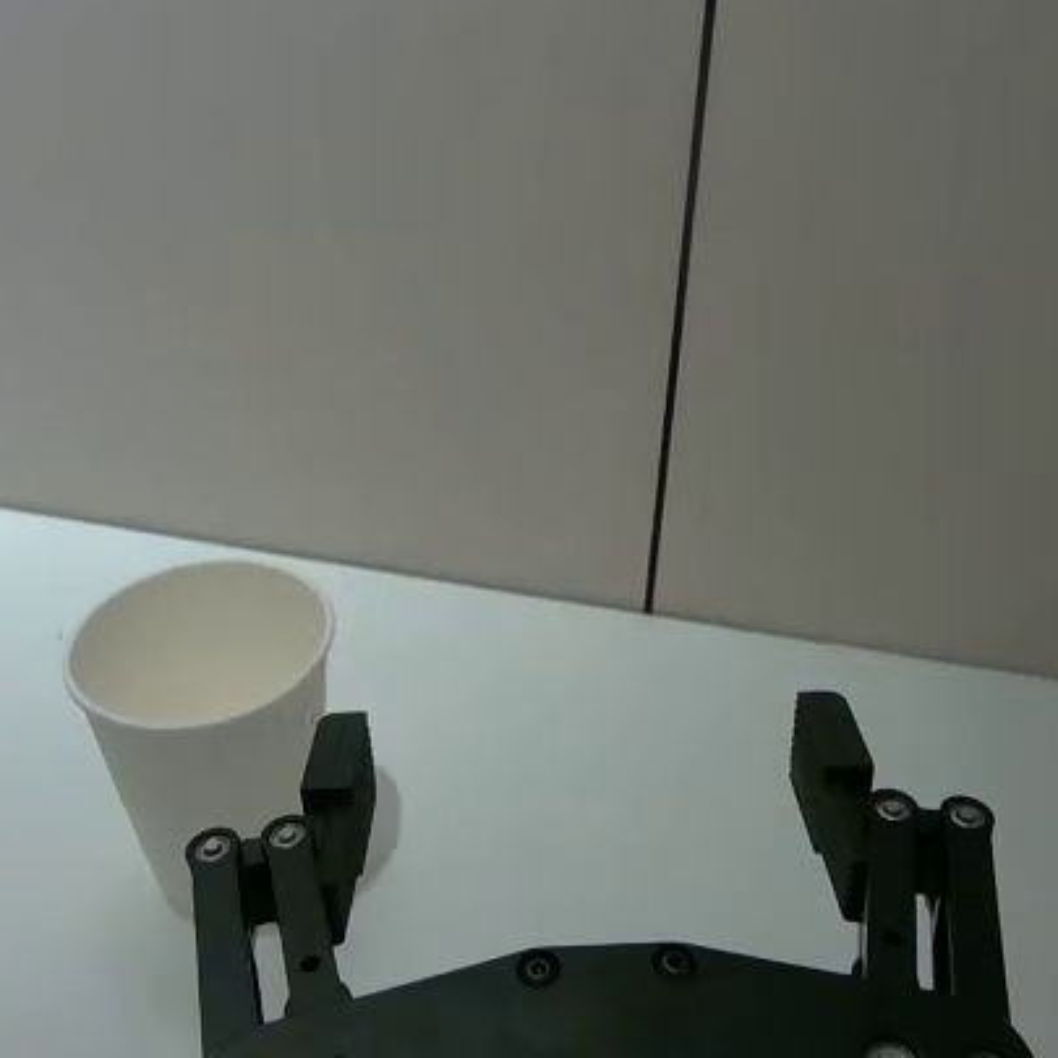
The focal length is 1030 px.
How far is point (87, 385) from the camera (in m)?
0.549
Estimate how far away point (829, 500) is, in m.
0.499
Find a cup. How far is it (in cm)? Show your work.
Pixel: (194, 672)
Edges: (110, 773), (323, 674)
Size in the image = sqrt((323 - 110)^2 + (773 - 674)^2) = 235 px
Real size ≈ 8.2 cm
Depth = focal length * real size / size in the image = 1030 * 8.2 / 235 = 35.9 cm
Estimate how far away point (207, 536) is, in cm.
58.7
